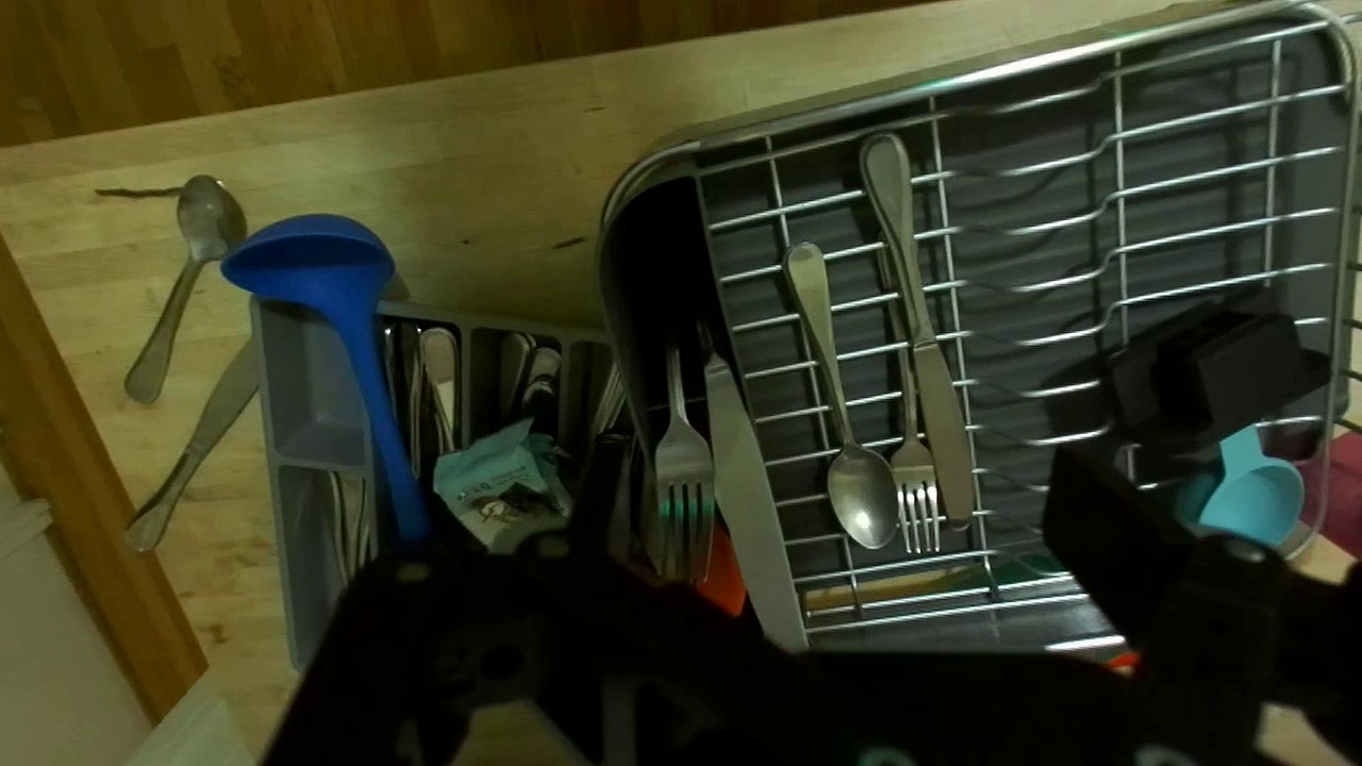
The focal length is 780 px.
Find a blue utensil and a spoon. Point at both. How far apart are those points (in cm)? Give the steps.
Blue utensil: at (314, 262), depth ≈ 44.4 cm
Spoon: at (863, 493), depth ≈ 47.8 cm
Gap in the image plane ≈ 34.7 cm
Depth gap = 47.8 - 44.4 = 3.4 cm
Straight-line distance = sqrt(gap in the image plane^2 + depth gap^2) = sqrt(34.7^2 + 3.4^2) = 34.9 cm
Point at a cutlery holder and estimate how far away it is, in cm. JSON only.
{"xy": [1132, 152], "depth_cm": 40.8}
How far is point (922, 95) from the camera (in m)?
0.333
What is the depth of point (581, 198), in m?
0.480
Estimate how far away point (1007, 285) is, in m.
0.437
